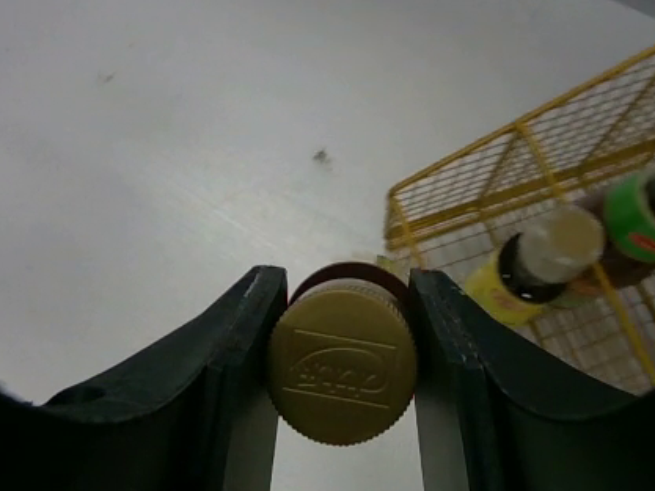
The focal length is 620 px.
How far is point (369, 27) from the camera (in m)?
0.52
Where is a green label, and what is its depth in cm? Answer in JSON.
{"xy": [635, 220], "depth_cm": 26.6}
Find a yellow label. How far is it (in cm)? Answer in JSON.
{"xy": [500, 295], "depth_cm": 30.8}
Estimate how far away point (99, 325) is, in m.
0.43
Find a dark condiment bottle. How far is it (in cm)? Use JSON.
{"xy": [341, 366], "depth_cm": 10.4}
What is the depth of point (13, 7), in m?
0.54
